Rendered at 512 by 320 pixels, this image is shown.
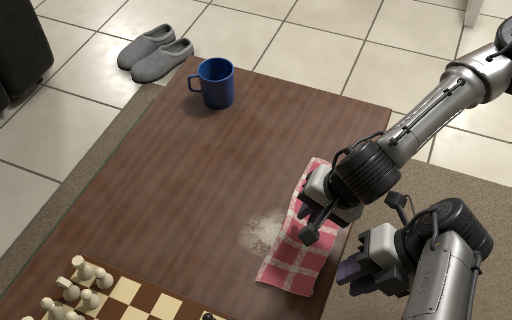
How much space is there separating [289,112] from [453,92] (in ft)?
1.430

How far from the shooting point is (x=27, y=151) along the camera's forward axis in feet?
5.285

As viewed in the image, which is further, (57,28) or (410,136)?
(57,28)

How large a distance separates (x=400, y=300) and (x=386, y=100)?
0.741 m

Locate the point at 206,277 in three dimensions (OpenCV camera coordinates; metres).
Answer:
(-0.087, 0.206, 0.858)

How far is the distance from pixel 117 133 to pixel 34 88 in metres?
0.417

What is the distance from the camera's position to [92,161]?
5.172ft

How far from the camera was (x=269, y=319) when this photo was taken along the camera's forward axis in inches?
31.84

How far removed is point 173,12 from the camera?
207.9 centimetres

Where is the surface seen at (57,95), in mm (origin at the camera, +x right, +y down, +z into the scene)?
(-721, -234, 1775)

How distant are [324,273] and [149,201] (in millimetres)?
365

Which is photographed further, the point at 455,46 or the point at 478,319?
the point at 455,46

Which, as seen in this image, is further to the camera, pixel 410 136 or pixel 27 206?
pixel 27 206

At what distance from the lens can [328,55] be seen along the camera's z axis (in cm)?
188.5

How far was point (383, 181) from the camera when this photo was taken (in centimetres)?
68.0

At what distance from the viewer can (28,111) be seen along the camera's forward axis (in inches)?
67.96

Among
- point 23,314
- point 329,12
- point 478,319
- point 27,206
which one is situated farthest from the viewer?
point 329,12

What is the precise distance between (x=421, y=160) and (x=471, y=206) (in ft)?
0.682

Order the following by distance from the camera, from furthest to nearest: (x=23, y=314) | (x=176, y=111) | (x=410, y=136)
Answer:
(x=176, y=111) > (x=23, y=314) > (x=410, y=136)

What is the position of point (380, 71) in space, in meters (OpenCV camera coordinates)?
(0.465, -0.330, 1.822)

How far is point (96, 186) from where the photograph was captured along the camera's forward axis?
0.985 m

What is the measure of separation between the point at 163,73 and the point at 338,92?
64.7 cm

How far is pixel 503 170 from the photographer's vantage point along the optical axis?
1525 mm
